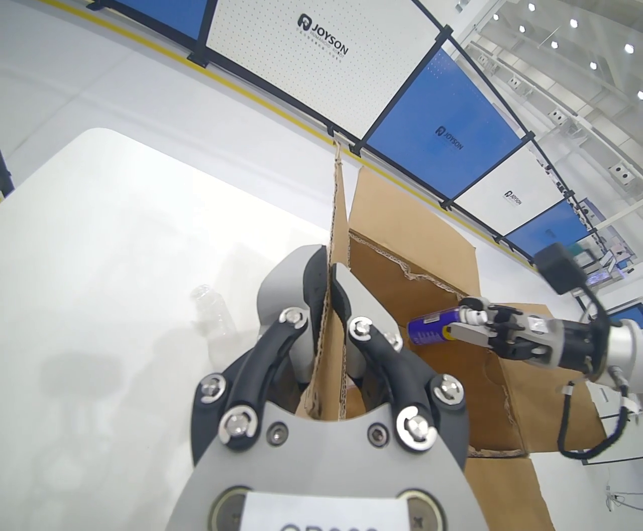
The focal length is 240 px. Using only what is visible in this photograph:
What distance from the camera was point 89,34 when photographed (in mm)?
1238

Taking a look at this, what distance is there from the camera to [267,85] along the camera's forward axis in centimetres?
190.4

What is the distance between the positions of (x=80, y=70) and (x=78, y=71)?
17mm

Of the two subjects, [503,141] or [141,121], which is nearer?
[141,121]

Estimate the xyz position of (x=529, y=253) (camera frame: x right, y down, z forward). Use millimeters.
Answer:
(3638, -220, 4198)

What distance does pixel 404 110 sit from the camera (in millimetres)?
2151

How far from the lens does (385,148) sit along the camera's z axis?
245.5cm

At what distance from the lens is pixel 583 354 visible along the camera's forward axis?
0.238m

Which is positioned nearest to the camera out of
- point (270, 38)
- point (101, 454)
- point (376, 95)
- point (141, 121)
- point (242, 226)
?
point (101, 454)

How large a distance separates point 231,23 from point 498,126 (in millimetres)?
2529

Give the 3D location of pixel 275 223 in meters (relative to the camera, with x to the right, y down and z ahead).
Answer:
(-0.103, -0.084, 0.476)

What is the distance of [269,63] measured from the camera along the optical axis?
177.7 centimetres

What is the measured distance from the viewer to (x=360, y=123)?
223.3 cm

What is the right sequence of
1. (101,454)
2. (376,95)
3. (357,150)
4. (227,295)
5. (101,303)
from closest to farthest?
(101,454) → (101,303) → (227,295) → (376,95) → (357,150)

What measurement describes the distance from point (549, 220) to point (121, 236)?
490.7cm

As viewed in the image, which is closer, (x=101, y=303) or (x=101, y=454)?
(x=101, y=454)

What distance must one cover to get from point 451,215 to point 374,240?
10.819 feet

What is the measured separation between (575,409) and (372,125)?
2.487 metres

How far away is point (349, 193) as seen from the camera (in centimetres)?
194.9

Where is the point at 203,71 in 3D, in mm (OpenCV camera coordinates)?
(-917, -1429, 1678)

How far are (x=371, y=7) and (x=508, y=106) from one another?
1.582 metres

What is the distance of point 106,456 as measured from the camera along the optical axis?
0.665 feet

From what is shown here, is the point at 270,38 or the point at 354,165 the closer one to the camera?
the point at 270,38
